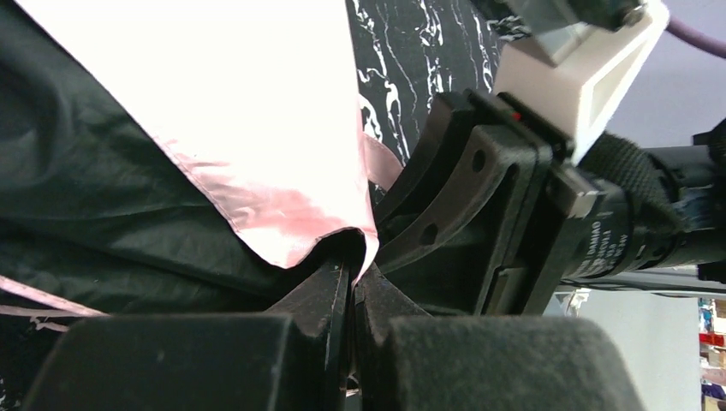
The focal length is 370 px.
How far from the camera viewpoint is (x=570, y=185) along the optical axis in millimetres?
113

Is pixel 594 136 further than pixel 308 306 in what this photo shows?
Yes

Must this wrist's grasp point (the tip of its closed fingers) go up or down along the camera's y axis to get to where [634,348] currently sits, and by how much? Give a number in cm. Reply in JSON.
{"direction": "down", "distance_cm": 82.2}

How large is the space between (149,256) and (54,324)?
60mm

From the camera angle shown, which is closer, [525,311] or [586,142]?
[586,142]

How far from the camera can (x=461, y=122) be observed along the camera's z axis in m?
0.146

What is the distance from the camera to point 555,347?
3.2cm

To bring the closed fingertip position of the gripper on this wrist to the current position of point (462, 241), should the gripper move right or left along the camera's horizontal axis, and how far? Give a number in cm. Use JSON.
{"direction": "right", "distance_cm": 4.2}

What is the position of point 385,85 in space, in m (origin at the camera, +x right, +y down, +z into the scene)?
(0.025, -0.106, 0.316)

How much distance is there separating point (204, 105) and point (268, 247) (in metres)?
0.064

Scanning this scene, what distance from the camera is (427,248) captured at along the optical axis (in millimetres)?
137

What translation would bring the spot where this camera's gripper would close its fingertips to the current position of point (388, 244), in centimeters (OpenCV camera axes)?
(1.5, -0.3, 0.3)

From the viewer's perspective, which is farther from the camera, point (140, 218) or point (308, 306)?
point (140, 218)

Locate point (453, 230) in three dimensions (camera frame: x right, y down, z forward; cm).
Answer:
(3.4, 0.8, 13.1)

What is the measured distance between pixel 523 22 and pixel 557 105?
0.029 m

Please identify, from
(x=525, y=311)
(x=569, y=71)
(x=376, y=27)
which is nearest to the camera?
(x=569, y=71)

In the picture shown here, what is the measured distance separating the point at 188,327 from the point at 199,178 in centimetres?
12.1

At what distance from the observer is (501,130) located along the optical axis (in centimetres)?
12.6

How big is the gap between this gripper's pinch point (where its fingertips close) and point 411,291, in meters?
0.030

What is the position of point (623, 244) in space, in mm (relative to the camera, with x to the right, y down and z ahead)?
(107, 14, 147)

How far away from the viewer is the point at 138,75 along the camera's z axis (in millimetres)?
137

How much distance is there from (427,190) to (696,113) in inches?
21.36

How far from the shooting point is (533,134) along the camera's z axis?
120 millimetres

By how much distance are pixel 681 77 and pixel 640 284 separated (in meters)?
0.317

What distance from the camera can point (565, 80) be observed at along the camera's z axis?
119mm

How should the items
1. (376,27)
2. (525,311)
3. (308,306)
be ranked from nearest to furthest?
(308,306)
(525,311)
(376,27)

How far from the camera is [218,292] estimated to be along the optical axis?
148 mm
